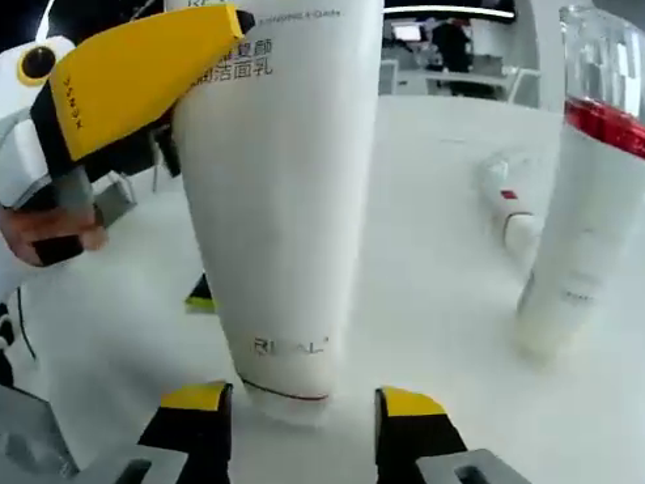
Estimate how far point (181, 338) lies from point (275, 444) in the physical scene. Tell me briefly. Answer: ~0.107m
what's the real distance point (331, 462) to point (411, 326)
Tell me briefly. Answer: Estimated: 0.089m.
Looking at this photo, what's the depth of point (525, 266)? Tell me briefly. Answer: The depth is 0.168m.
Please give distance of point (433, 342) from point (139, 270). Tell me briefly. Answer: Best guess: 0.293m.
